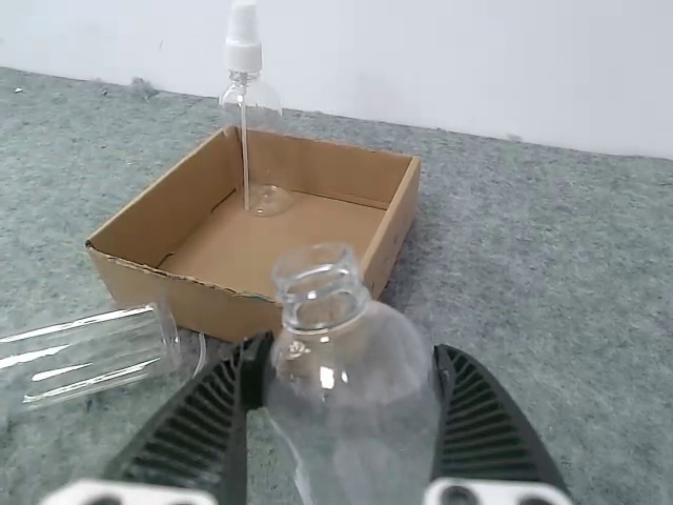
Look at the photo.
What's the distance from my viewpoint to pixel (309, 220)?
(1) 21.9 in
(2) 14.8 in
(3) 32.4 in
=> 2
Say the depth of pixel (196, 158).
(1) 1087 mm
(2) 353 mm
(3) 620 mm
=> 2
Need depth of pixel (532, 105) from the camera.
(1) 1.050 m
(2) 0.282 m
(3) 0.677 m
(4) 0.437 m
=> 4
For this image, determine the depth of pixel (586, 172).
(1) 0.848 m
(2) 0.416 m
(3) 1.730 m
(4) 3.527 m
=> 2
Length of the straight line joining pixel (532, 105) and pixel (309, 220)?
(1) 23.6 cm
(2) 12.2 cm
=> 1
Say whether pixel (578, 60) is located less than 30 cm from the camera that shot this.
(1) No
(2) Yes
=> 1
